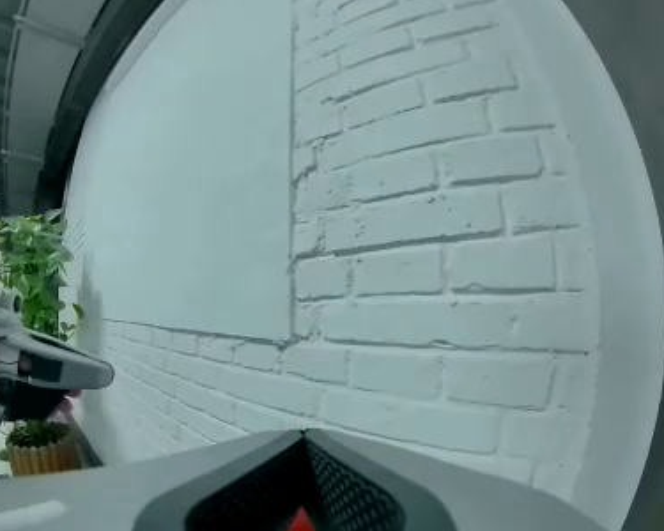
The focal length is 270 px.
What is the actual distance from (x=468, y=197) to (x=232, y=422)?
0.537m

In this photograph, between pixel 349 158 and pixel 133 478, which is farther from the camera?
pixel 349 158

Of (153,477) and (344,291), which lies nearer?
(153,477)

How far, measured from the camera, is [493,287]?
0.272 metres

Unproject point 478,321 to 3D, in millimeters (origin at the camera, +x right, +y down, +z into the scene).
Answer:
(162, 57, 274)

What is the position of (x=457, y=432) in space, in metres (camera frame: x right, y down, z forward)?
(0.150, 0.188, 0.262)

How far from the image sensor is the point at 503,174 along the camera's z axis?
0.279 metres

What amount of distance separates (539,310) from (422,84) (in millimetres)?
321

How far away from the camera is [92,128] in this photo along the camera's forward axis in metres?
1.712

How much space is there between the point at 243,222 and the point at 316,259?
7.02 inches

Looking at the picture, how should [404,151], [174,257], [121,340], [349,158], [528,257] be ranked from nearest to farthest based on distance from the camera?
[528,257]
[404,151]
[349,158]
[174,257]
[121,340]

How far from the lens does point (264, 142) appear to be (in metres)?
0.474

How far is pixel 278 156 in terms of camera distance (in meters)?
0.450

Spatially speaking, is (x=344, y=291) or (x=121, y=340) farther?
(x=121, y=340)

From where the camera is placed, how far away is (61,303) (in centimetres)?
90.8

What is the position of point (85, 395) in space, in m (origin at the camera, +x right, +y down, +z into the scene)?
(-1.505, 0.762, 1.120)

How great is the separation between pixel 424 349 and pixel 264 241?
29.8 centimetres

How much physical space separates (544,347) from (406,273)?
6.85 inches

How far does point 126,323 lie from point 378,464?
39.38 inches

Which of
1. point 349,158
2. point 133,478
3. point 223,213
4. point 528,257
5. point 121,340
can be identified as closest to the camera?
point 133,478

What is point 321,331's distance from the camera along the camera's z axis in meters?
0.371

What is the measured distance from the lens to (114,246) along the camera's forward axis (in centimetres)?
88.2

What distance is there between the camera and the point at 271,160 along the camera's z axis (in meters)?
0.457
